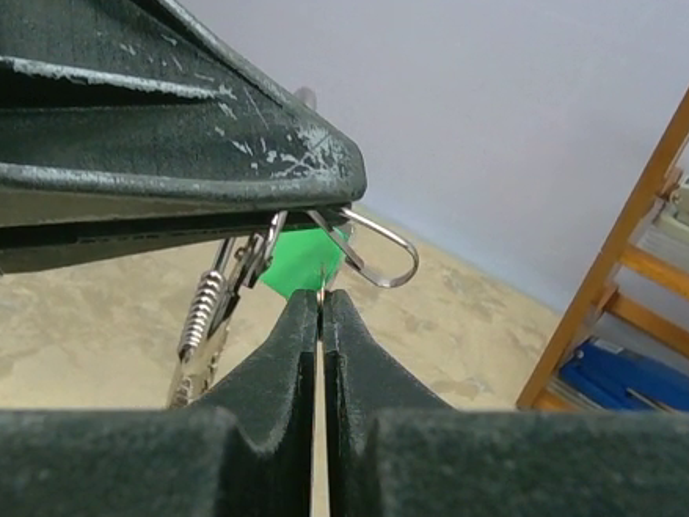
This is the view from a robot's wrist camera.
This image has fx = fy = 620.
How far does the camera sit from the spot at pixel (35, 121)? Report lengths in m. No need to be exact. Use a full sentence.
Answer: The depth of the spot at pixel (35, 121) is 0.11 metres.
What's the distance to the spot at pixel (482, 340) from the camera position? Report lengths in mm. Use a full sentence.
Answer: Relative to the camera, the spot at pixel (482, 340) sits at a depth of 530 millimetres.
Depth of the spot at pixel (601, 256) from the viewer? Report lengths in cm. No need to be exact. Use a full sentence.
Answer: Seen from the camera, the spot at pixel (601, 256) lies at a depth of 38 centimetres.
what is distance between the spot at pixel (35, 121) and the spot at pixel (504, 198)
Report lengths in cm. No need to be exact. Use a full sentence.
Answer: Measured in 3D, the distance from the spot at pixel (35, 121) to the spot at pixel (504, 198) is 54 centimetres.
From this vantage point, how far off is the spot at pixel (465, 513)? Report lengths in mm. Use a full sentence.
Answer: The range from the camera to the spot at pixel (465, 513) is 32 millimetres.
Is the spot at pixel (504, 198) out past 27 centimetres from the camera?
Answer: Yes
